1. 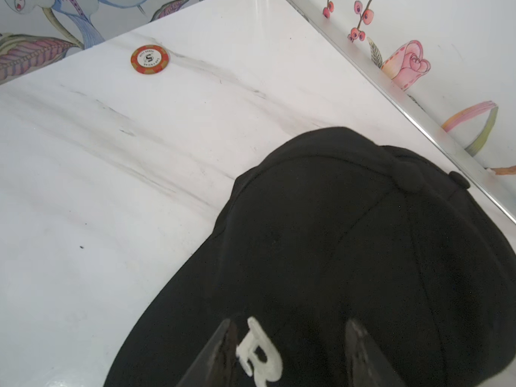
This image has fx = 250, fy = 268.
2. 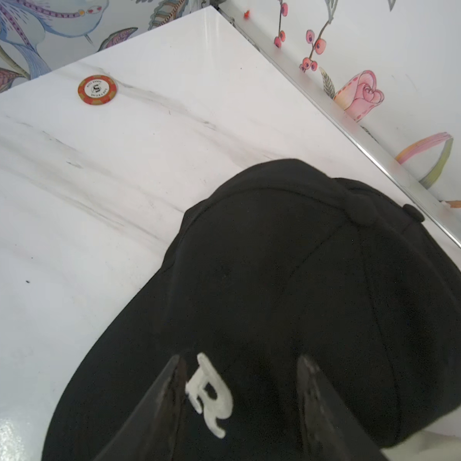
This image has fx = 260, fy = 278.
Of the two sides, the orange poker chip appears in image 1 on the left.
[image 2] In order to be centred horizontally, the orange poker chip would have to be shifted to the right.
